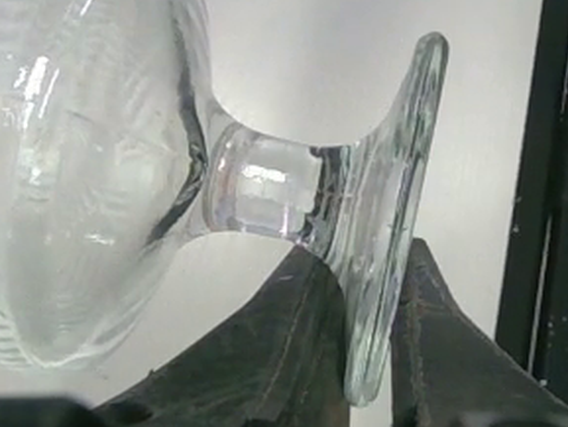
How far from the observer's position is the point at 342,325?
11.3cm

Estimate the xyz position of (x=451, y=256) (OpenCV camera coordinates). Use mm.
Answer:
(70, 18, 349)

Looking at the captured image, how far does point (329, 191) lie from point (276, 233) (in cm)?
1.1

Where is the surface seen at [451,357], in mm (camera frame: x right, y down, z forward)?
(18, 15, 90)

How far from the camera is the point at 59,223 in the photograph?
114 millimetres

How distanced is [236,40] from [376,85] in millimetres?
67

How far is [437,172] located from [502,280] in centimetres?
5.6

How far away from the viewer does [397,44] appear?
399 mm

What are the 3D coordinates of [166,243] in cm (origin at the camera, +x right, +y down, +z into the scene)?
(-1.7, 0.4, 12.9)

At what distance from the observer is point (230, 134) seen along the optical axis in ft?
0.432

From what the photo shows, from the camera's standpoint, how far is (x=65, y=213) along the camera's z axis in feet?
0.373

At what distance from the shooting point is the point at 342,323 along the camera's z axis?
114 millimetres

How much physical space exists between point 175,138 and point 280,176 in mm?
17

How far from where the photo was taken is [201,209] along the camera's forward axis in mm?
131

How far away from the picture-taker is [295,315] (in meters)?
0.104

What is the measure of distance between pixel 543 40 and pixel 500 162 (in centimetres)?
8.1

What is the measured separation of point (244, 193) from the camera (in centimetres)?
13.1
